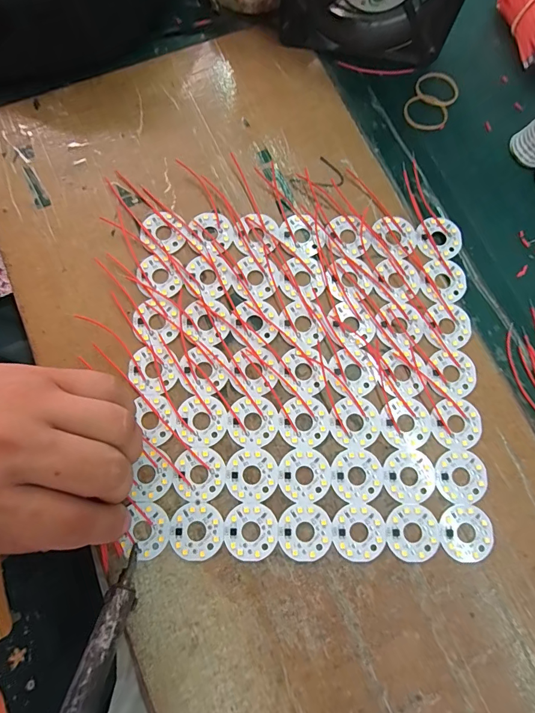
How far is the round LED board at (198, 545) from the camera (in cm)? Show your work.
Opposite edges: (195, 503), (195, 561)
True size: about 3.3 cm
Size in pixels = 561 - 503 = 58 px
Focal length: about 370 px
Distance = focal length * true size / size in pixels = 370 * 3.3 / 58 = 21.1 cm
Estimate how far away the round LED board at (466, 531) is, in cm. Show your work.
Opposite edges: (466, 505), (466, 564)
True size: about 3.4 cm
Size in pixels = 564 - 505 = 59 px
Distance = focal length * true size / size in pixels = 370 * 3.4 / 59 = 21.3 cm
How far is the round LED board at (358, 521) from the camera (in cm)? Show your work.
Opposite edges: (358, 504), (358, 562)
True size: about 3.3 cm
Size in pixels = 562 - 504 = 58 px
Distance = focal length * true size / size in pixels = 370 * 3.3 / 58 = 21.1 cm
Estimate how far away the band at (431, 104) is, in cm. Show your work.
Opposite edges: (444, 73), (417, 130)
True size: about 4.8 cm
Size in pixels = sqrt((444 - 417)^2 + (130 - 73)^2) = 63 px
Distance = focal length * true size / size in pixels = 370 * 4.8 / 63 = 28.2 cm
